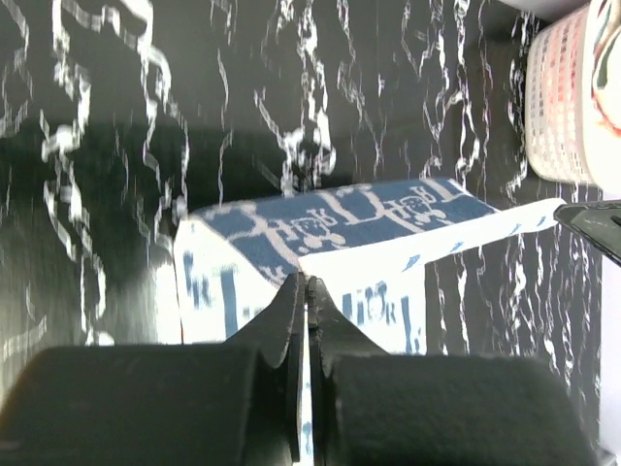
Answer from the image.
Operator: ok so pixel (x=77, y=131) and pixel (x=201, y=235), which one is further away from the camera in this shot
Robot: Pixel (x=201, y=235) lies farther out.
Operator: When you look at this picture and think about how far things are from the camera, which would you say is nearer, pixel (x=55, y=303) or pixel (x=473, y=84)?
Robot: That's pixel (x=55, y=303).
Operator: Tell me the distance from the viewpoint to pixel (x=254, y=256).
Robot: The camera is 200 mm from pixel (x=254, y=256).
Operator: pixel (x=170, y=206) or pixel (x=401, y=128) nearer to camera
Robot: Pixel (x=170, y=206) is closer to the camera.
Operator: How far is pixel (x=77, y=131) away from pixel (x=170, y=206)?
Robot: Looks like 72 mm.
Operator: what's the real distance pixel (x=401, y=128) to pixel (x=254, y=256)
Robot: My estimate is 249 mm.
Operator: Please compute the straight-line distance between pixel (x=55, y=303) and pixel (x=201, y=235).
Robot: About 100 mm.
